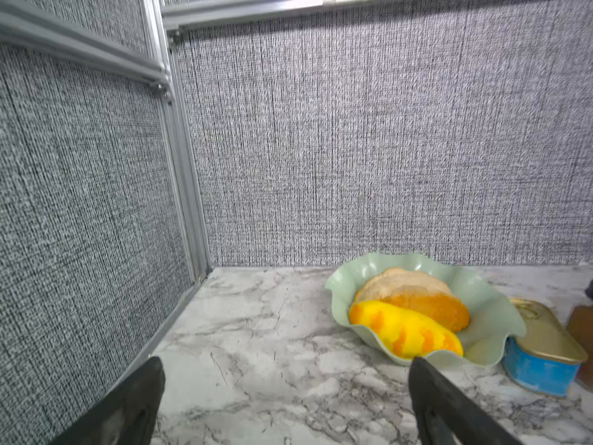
Looking at this photo, what's the depth of the lid seen at 548,342 (inches)? No need to be exact.
10 inches.
For alignment with the lid seen at 548,342, would you move the gripper left or right?
Right.
